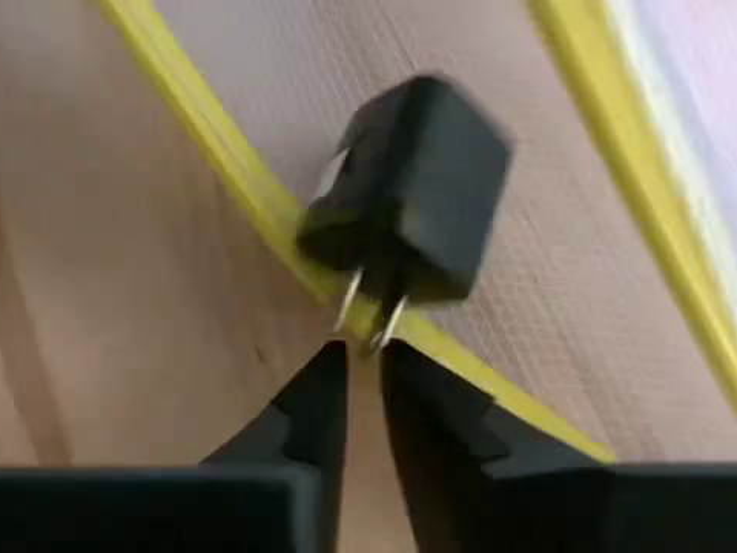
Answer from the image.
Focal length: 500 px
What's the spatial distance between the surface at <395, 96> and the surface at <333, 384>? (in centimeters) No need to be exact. 6
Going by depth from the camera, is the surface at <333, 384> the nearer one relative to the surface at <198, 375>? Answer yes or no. Yes.
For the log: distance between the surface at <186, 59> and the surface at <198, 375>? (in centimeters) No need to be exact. 8
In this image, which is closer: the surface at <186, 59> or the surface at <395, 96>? surface at <395, 96>
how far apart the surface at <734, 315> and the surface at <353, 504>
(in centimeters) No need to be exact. 12
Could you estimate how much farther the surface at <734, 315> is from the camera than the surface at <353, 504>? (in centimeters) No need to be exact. 3
